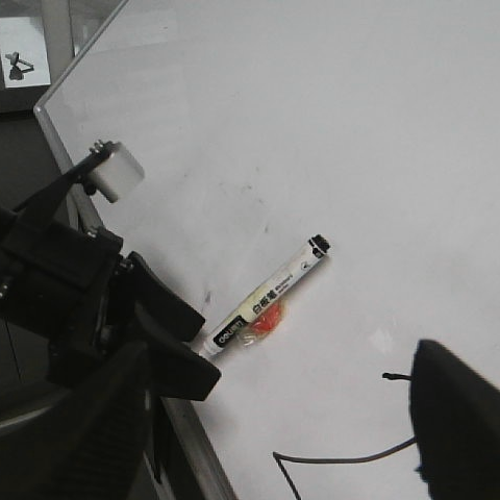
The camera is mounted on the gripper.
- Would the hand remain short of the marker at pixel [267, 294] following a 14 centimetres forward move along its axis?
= yes
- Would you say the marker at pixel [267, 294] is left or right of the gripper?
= left
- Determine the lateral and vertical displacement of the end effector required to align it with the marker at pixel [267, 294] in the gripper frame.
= left: 1.2 centimetres, down: 9.0 centimetres
